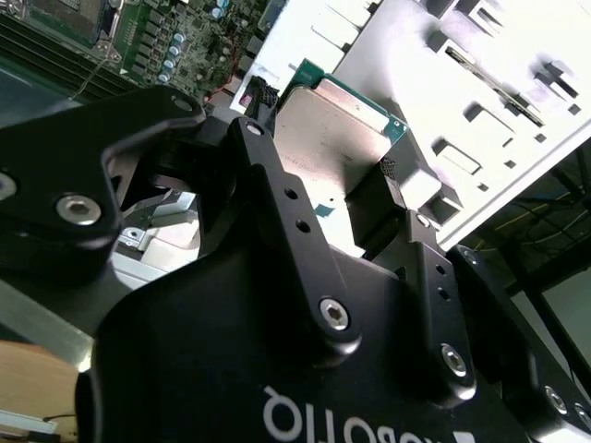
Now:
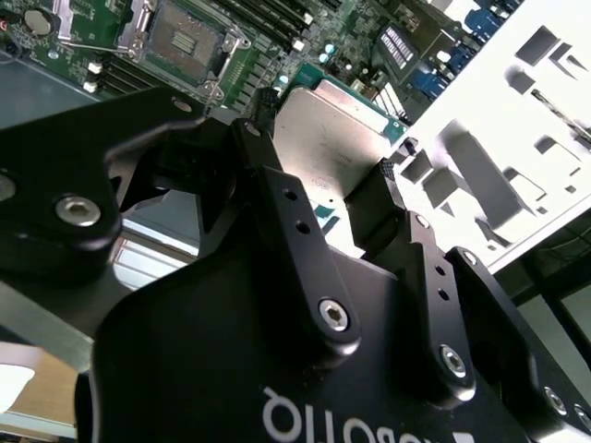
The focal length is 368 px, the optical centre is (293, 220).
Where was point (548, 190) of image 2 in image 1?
[484, 163]
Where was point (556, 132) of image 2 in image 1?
[483, 98]
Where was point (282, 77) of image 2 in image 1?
[176, 36]
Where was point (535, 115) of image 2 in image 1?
[459, 80]
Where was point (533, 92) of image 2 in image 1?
[447, 51]
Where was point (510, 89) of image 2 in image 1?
[426, 51]
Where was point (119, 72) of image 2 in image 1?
[4, 30]
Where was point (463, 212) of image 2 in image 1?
hidden
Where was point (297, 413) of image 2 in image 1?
on the gripper
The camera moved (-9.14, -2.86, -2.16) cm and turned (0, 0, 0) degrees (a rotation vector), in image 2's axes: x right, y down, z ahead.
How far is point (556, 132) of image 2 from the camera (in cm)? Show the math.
Match in image 1: (483, 98)
Lens distortion: small
Without the rotation = (483, 98) rotated by (0, 0, 0) degrees = (483, 98)
Parallax in x = 483 - 556 = -73 px
Pixels from centre = 483 - 293 = 190 px
Depth = (focal length * move right - pixels from centre * move ahead) / parallax = (368 * (-9.14) - 190 * (-2.16)) / (-73) = (-3363.52 - (-410.4)) / (-73) = -2953.12 / (-73) = 40.5 cm
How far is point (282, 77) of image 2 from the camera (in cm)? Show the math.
Match in image 1: (176, 36)
Lens distortion: small
Without the rotation = (176, 36) rotated by (0, 0, 0) degrees = (176, 36)
Parallax in x = 176 - 282 = -106 px
Pixels from centre = 176 - 293 = -117 px
Depth = (focal length * move right - pixels from centre * move ahead) / parallax = (368 * (-9.14) - (-117) * (-2.16)) / (-106) = (-3363.52 - 252.72) / (-106) = -3616.24 / (-106) = 34.1 cm
